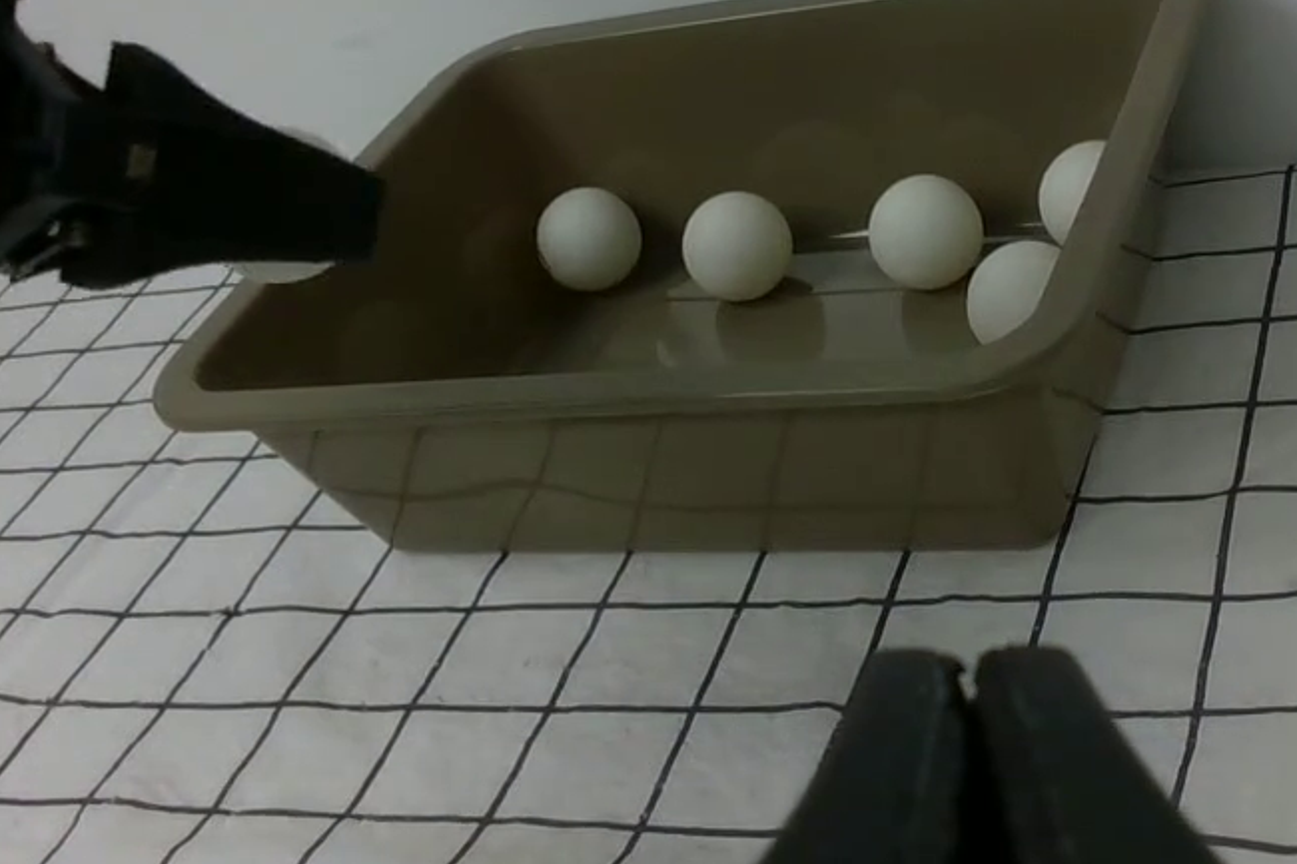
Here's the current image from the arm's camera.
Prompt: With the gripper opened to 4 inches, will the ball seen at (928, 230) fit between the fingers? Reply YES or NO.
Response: YES.

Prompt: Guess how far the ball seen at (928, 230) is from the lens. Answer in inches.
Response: Around 24.1 inches.

